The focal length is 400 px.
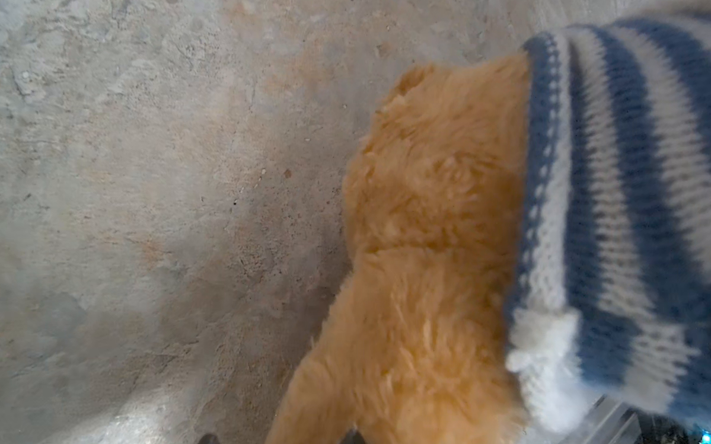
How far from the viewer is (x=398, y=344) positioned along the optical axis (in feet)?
0.335

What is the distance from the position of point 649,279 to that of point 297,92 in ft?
0.462

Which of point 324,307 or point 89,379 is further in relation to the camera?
point 324,307

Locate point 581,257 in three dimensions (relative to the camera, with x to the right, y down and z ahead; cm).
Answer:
(4.6, 0.7, 9.5)

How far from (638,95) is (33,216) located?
0.167 m

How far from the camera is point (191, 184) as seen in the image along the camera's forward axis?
148 millimetres

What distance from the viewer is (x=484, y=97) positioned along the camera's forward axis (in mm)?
118

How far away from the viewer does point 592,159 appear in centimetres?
9.8

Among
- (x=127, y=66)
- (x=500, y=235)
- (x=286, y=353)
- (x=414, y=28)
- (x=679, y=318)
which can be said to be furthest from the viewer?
(x=414, y=28)

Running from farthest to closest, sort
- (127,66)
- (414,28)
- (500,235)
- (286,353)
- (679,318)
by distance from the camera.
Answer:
1. (414,28)
2. (286,353)
3. (127,66)
4. (500,235)
5. (679,318)

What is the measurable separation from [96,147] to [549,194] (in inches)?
5.45

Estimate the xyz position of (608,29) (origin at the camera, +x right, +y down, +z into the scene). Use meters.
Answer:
(0.062, -0.045, 0.115)

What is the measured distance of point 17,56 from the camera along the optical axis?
0.113 m

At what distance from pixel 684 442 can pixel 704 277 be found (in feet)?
1.276

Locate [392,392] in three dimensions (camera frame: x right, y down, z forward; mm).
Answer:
(8, 38, 98)

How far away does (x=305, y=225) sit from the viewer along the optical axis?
7.10 inches

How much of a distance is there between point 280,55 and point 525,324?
14.1 cm

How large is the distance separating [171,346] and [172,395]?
1.7cm

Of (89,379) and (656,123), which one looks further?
(89,379)

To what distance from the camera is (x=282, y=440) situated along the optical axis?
0.100m

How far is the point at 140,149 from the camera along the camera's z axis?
13.7 centimetres

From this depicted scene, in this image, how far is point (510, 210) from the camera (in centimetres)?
10.6

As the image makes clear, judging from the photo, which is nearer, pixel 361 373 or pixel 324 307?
pixel 361 373
